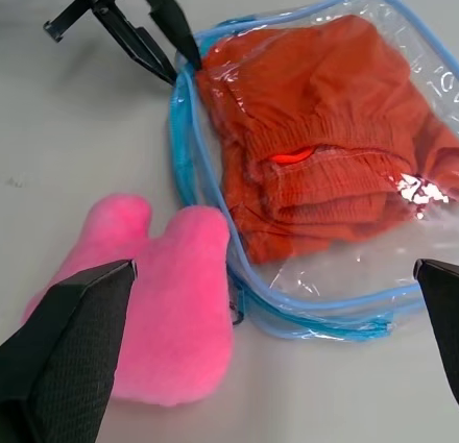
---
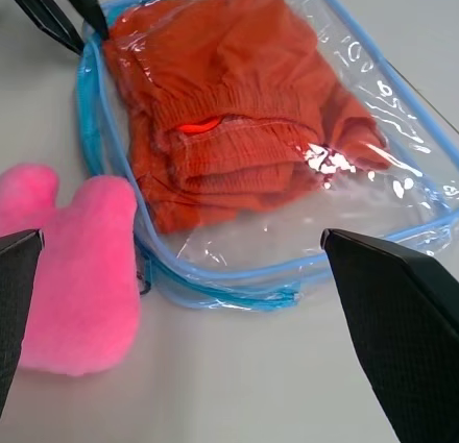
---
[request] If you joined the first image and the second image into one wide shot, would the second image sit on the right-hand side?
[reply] yes
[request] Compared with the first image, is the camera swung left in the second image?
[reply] no
